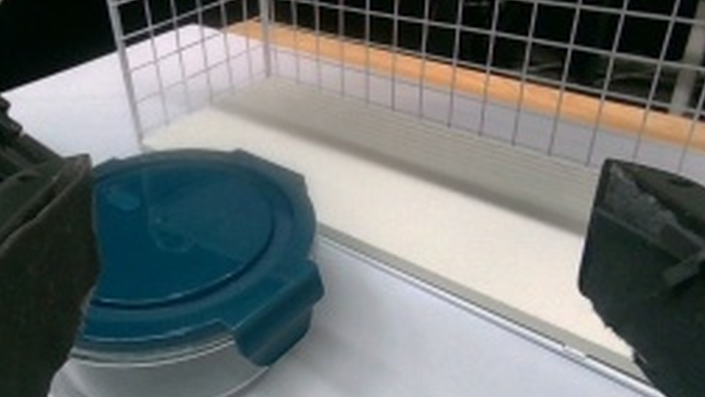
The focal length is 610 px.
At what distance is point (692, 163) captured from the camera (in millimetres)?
444

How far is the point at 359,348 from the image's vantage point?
313 millimetres

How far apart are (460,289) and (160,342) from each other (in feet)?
0.549

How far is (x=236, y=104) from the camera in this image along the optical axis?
1.678 feet

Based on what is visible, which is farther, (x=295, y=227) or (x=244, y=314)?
(x=295, y=227)

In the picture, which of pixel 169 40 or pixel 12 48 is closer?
pixel 169 40

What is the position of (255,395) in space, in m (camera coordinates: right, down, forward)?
(-0.046, 0.092, 0.287)

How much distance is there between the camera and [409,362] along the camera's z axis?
12.04 inches

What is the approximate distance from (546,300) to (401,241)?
8.3 cm

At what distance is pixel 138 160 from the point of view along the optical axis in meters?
0.324

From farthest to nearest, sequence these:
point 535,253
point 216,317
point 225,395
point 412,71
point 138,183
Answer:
point 412,71
point 535,253
point 138,183
point 225,395
point 216,317

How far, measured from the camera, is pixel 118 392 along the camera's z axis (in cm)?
24.8

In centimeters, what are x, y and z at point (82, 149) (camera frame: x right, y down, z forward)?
(-22.3, -4.0, 47.8)

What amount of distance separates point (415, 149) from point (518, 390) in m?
0.199

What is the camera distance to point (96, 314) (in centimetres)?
23.4

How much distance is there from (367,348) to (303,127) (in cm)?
21.4

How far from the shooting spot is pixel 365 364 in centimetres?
30.4
